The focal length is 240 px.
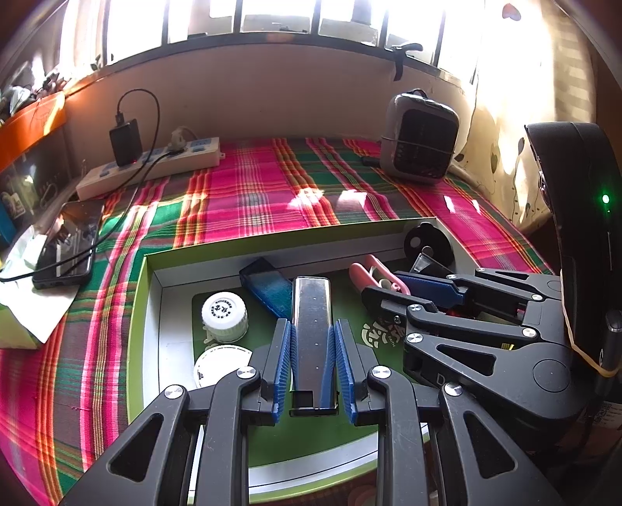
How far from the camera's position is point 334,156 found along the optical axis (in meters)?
0.37

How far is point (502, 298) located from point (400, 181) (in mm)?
267

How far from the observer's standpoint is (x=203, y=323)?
0.14 meters

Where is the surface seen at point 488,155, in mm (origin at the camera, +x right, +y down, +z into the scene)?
(434, -265, 418)

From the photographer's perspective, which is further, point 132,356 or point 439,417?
point 132,356

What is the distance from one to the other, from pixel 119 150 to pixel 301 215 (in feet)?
1.01

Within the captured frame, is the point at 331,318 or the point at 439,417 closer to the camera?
the point at 439,417

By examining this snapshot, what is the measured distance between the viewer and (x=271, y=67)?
0.32m

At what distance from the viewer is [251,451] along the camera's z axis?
9.4cm

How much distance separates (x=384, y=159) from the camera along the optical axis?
0.32 metres

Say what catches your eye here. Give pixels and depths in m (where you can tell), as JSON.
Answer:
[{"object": "blue case", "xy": [268, 288], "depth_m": 0.151}, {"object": "green tray", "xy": [271, 233]}, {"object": "metal bar", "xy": [311, 343], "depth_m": 0.111}]

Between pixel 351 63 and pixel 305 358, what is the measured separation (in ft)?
1.61

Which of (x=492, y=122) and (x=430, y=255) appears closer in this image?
(x=430, y=255)

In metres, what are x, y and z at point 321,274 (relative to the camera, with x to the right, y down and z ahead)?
(0.009, 0.008, 0.183)

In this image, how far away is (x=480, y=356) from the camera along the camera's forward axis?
70mm

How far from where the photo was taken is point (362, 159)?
362 mm

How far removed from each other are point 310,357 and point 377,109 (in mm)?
497

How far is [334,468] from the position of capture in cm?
9.0
